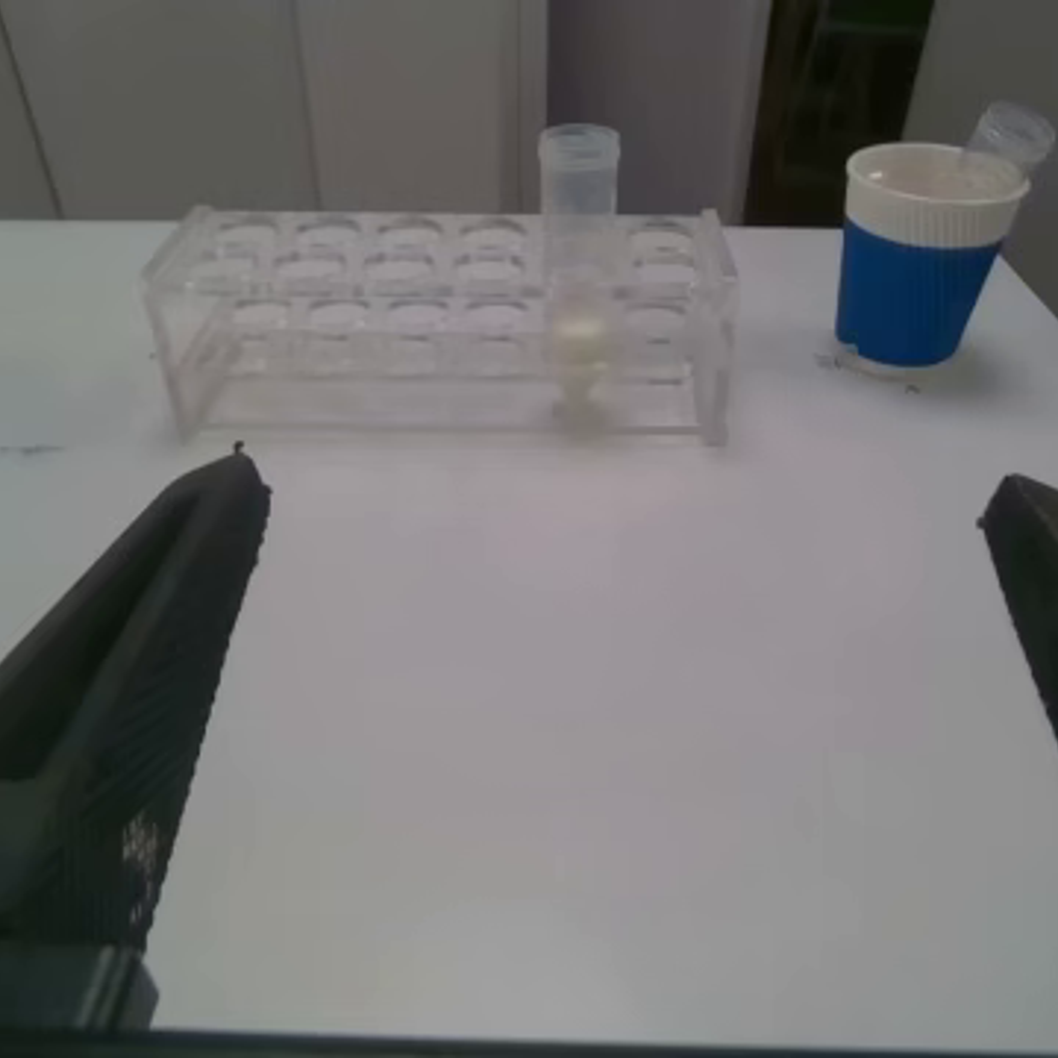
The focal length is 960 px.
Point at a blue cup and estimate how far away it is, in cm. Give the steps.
Location: (900, 327)
Endpoints: (923, 366), (939, 146)
Apparent span = sqrt((939 - 923)^2 + (366 - 146)^2) = 221 px
Real span ≈ 10.2 cm
Distance from the camera = focal length * real span / apparent span = 960 * 10.2 / 221 = 44.3 cm
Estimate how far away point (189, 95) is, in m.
1.293
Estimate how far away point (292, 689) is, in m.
0.306
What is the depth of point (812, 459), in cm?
40.5
